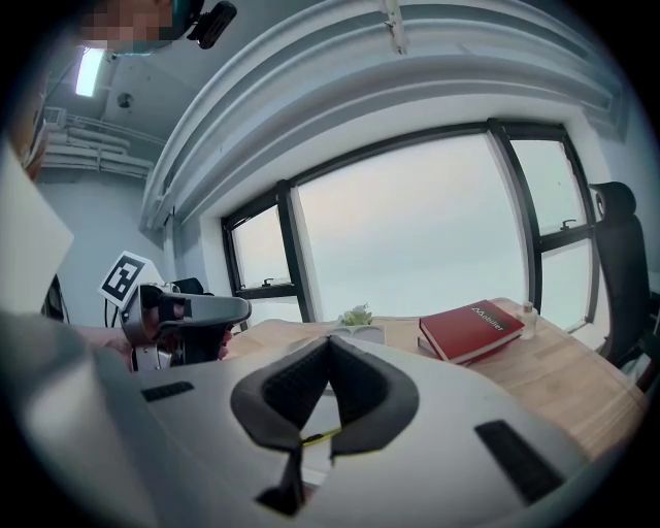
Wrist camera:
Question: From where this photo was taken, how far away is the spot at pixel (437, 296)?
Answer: Approx. 2.8 ft.

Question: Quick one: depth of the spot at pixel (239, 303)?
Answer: Approx. 0.6 ft.

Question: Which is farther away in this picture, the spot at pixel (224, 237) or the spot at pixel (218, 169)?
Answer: The spot at pixel (224, 237).

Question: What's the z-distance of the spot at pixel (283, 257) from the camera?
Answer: Approx. 4.2 ft.

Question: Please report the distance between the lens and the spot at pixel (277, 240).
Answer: Approx. 4.2 ft.

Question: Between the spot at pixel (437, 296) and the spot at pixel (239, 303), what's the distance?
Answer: Approx. 3.5 ft.

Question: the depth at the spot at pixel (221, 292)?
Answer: Approx. 4.5 ft.

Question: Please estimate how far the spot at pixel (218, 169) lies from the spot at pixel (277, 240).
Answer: Approx. 2.7 ft.

